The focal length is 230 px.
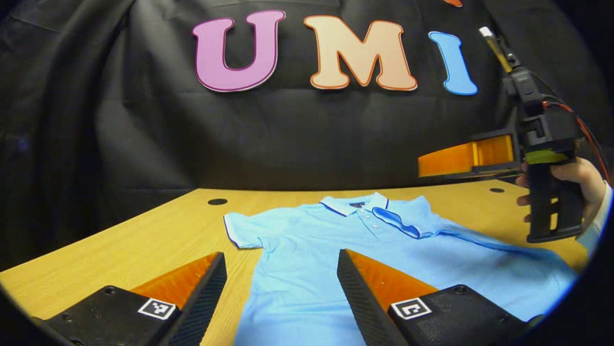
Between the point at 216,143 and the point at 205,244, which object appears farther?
the point at 216,143

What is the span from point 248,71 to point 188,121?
9.68 inches

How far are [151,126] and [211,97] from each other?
22.9 centimetres

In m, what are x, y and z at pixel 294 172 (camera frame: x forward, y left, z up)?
(0.640, 0.037, 0.002)

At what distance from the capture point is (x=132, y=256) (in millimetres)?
228

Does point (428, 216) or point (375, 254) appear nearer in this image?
point (375, 254)

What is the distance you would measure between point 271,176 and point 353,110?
31.8 cm

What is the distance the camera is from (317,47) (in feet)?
1.808

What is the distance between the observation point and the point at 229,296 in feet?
0.633

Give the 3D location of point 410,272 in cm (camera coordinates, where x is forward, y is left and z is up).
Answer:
(22.6, -12.8, -13.8)

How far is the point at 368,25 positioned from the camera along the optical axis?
21.05 inches

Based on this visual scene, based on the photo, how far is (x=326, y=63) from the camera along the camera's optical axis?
55.8cm

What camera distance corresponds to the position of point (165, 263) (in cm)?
23.1

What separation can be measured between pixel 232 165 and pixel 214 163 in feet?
0.195

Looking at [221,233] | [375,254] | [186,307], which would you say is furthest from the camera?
[221,233]

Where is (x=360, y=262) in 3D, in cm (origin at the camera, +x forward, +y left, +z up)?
(12.1, -3.3, -6.0)

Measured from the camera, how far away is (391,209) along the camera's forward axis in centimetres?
44.8

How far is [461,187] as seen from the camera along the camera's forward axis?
557 mm

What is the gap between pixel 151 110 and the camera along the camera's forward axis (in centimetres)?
55.6

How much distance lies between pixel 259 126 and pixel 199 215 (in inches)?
12.82

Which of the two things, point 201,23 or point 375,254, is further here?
point 201,23

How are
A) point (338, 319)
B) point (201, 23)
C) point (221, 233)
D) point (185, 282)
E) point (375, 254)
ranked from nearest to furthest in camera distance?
1. point (185, 282)
2. point (338, 319)
3. point (375, 254)
4. point (221, 233)
5. point (201, 23)

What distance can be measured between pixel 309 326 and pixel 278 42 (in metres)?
0.704
